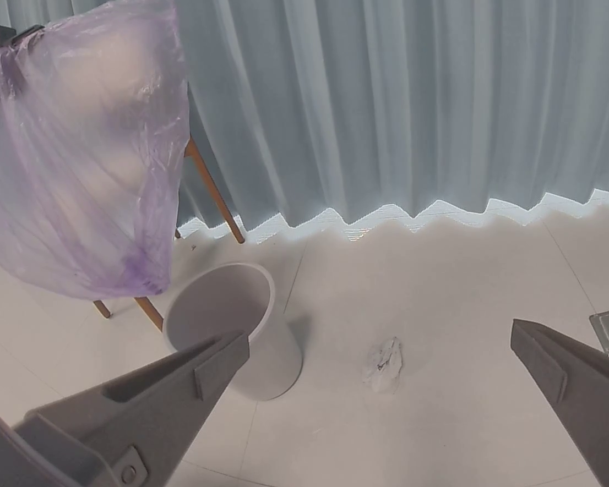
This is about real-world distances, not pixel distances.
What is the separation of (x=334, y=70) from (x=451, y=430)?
85.6 cm

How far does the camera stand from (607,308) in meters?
0.448

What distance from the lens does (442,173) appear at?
803 millimetres

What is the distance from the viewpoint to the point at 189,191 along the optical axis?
109.1 centimetres

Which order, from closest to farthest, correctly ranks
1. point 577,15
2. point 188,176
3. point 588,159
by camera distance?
point 577,15, point 588,159, point 188,176

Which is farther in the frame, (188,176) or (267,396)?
(188,176)

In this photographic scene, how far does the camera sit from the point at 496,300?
1.990 ft

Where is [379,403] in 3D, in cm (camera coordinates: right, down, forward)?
(13.6, 33.1, 54.0)

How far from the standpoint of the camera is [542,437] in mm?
362

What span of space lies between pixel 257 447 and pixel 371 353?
31.1 cm

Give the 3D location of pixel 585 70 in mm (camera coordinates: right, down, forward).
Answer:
(735, -450, 426)

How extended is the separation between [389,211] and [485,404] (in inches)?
27.70

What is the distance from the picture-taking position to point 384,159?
2.783ft

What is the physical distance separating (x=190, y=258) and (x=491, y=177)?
110.8cm

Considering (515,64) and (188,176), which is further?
(188,176)

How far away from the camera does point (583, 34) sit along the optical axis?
1.206ft

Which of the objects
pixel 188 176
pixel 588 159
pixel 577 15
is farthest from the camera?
pixel 188 176

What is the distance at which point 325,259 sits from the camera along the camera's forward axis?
2.973ft

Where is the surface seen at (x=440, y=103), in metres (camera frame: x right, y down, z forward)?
(0.353, -0.373, 0.640)

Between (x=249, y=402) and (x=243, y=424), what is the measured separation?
2.01 inches

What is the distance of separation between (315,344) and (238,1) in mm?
874

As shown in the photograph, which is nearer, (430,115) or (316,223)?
(430,115)

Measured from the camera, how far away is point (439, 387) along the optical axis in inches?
20.39
